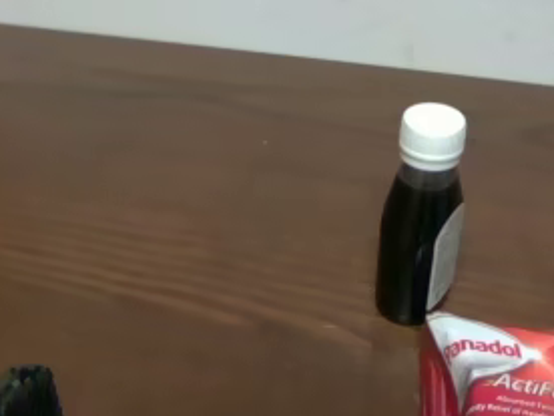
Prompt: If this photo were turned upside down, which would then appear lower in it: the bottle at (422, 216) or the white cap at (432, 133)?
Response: the white cap

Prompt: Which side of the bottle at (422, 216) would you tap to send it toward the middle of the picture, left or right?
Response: right

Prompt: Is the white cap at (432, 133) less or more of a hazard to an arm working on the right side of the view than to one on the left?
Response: more

